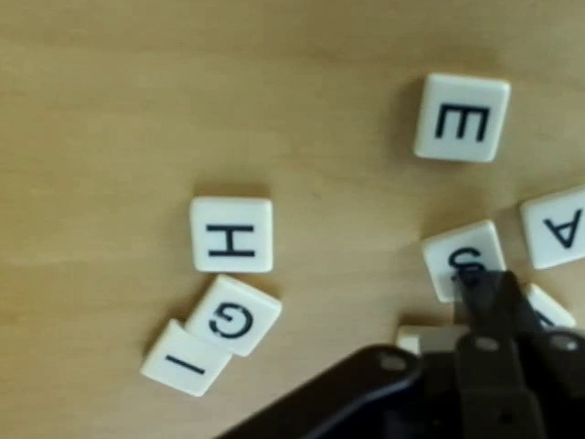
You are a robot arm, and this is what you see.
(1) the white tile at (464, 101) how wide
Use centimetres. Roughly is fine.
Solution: 2cm
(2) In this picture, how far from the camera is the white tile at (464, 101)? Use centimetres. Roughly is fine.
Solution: 15cm
